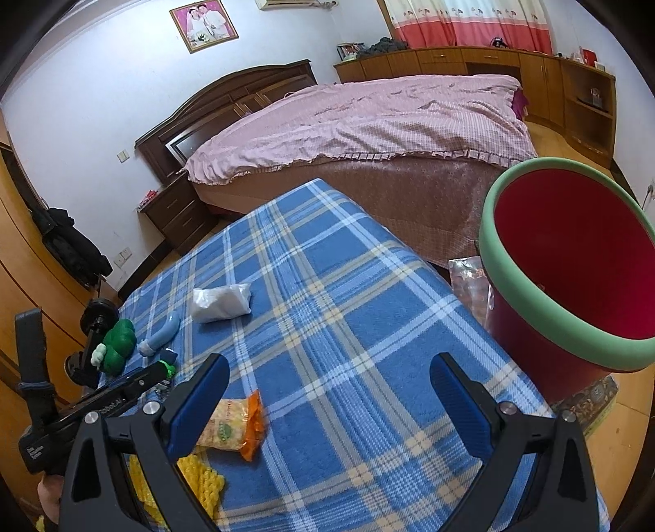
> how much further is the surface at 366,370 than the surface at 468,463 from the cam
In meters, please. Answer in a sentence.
The surface at 366,370 is 0.062 meters farther back.
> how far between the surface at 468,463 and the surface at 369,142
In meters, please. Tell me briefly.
Just about 0.727 meters.
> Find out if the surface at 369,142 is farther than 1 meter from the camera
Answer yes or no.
no
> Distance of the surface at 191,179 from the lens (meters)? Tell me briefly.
Approximately 1.446 meters.
